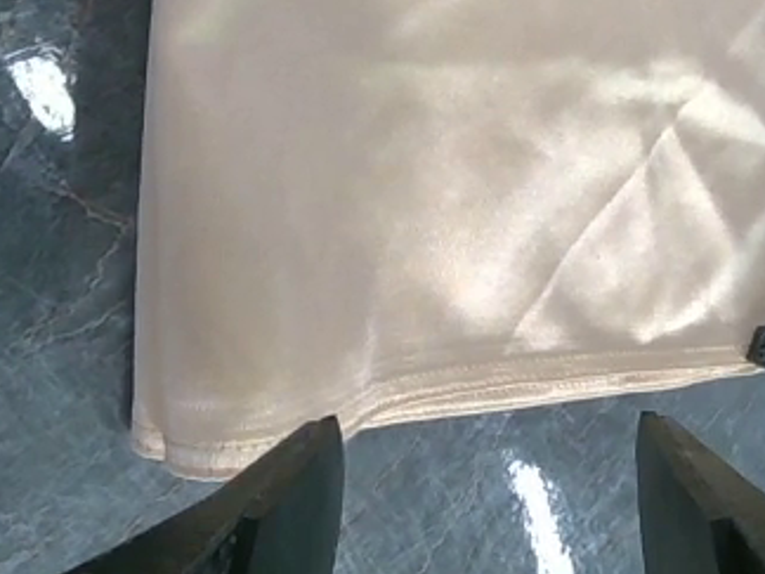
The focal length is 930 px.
Question: What lateral correction lines the TCP up with the cloth seen at (508, 15)? Use a full sentence.
Answer: The arm's lateral step to align the jaws with the cloth seen at (508, 15) is 0.004m right.

Question: After a 0.3m push forward along its pointing axis, is the end effector still shy of the cloth seen at (508, 15)? Answer yes or no.
Answer: no

